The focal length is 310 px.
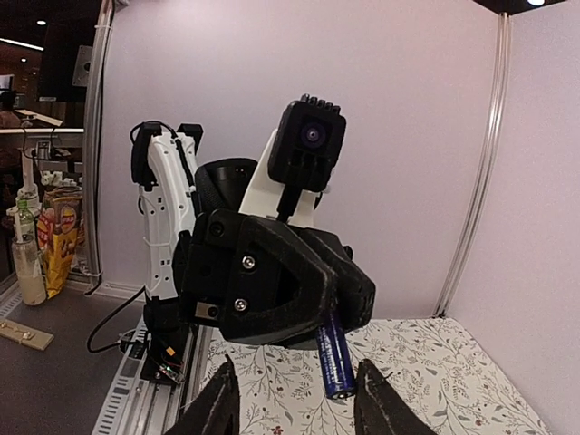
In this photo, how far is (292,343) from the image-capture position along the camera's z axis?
14.3 centimetres

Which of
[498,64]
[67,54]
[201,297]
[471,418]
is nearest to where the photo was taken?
[201,297]

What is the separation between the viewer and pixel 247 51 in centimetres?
61.3

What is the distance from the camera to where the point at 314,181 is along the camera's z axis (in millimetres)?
178

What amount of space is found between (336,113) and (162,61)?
1.958ft

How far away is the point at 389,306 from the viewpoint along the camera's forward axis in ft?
2.846

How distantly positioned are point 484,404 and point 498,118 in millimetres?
736

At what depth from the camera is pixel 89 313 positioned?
0.593m

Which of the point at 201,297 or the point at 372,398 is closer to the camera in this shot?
the point at 372,398

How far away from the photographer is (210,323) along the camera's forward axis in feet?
0.528

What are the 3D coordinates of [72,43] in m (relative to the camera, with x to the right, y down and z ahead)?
(-0.576, -0.452, 0.587)

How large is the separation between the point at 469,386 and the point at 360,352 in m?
0.276

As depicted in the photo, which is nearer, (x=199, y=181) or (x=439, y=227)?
(x=199, y=181)

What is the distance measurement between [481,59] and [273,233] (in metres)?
0.884

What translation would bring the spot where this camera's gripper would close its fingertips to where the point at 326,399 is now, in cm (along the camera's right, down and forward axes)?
(6.5, 28.9, 41.1)

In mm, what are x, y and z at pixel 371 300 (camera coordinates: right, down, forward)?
(27, 29, 101)

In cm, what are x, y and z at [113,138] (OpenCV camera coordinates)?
(-41.5, -18.0, 62.6)

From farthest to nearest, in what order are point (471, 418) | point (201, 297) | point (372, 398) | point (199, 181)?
point (471, 418), point (199, 181), point (201, 297), point (372, 398)

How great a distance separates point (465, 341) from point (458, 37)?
825mm

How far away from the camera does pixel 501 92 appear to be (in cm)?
68.8

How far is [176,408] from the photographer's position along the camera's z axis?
1.396 ft

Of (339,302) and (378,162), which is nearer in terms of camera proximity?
(339,302)

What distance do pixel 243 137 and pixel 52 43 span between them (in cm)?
58.9

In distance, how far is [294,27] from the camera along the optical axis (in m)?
0.607

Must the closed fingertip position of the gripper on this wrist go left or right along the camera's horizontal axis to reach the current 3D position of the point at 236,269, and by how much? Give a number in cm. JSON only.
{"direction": "left", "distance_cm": 2.8}

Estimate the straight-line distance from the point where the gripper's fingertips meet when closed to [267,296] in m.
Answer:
0.052

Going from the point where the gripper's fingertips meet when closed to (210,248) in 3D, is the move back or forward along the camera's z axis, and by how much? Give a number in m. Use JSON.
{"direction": "forward", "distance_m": 0.067}
